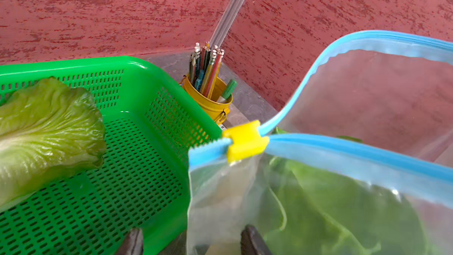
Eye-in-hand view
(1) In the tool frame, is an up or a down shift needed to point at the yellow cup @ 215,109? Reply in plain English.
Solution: In the end effector's frame, pointing straight at the yellow cup @ 215,109 requires the gripper to move down.
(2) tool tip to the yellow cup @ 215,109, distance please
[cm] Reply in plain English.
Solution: The distance from the fingertips to the yellow cup @ 215,109 is 35.4 cm.
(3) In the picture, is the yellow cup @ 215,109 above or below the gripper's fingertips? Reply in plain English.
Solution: In the picture, the yellow cup @ 215,109 is above the gripper's fingertips.
